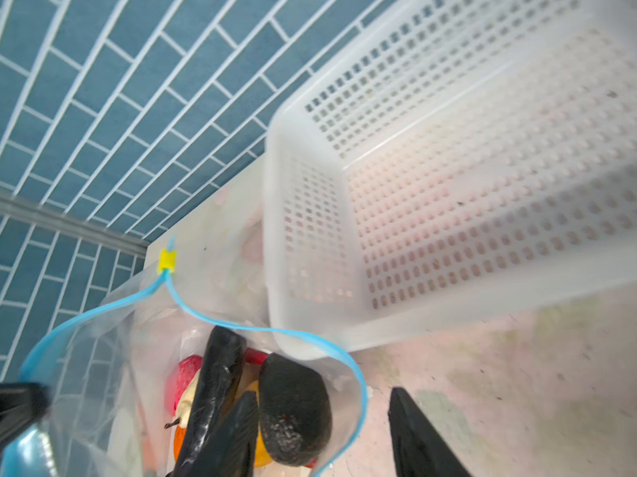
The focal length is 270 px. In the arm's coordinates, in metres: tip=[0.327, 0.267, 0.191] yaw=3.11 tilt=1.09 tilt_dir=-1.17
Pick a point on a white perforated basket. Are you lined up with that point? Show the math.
White perforated basket: at (482, 161)
Where the gripper would land, going straight down: (453, 397)
Offset right in the picture ≈ 0.069 m
Offset up in the picture ≈ 0.189 m
Picture right, in the arm's axes = (cos(yaw), sin(yaw)) = (cos(3.11), sin(3.11)) = (-1.000, 0.032)
Picture up, in the arm's axes = (-sin(yaw), cos(yaw)) = (-0.032, -1.000)
Move = offset right * picture right + offset up * picture up = 0.069 * (-1.000, 0.032) + 0.189 * (-0.032, -1.000) = (-0.075, -0.187) m
New position = tip + move = (0.327, 0.267) + (-0.075, -0.187) = (0.252, 0.080) m
Distance to move = sqrt((-0.075)^2 + (-0.187)^2) = 0.201 m
Lined up (within 0.02 m)? 0.201 >= 0.02, so no
